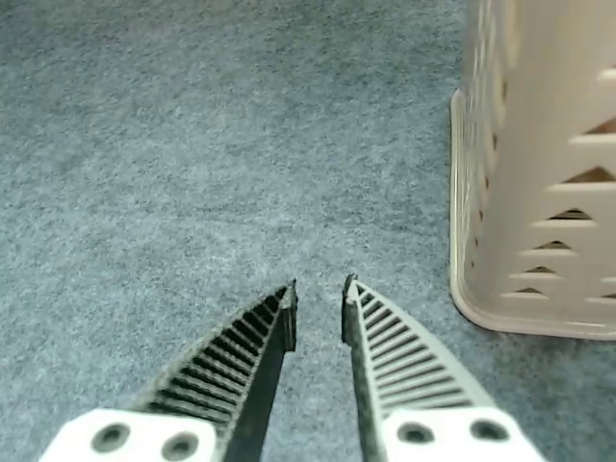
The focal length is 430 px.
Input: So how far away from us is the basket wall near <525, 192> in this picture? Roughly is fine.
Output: 107mm
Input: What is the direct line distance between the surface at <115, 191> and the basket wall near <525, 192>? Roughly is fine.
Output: 233mm
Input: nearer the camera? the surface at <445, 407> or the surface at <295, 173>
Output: The surface at <445, 407>
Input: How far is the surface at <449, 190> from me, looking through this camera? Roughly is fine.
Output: 216mm
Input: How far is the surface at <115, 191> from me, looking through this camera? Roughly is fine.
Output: 265mm
